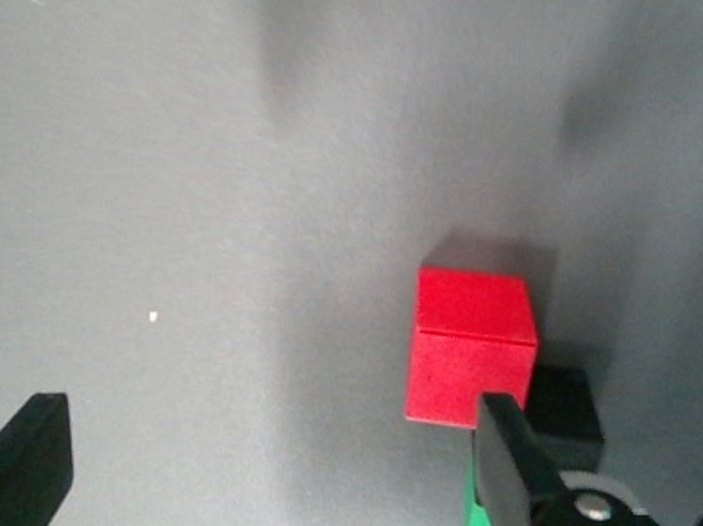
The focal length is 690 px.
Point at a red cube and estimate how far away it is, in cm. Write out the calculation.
Position in the image: (473, 333)
Edges: (465, 426), (482, 275)
Apparent size = √((482 − 465)² + (426 − 275)²) = 152 px
Physical size ≈ 4.6 cm
Depth = focal length × physical size / apparent size = 690 × 4.6 / 152 = 20.9 cm
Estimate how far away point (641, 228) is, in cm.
20.8
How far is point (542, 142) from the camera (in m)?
0.203
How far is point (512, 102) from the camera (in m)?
0.200
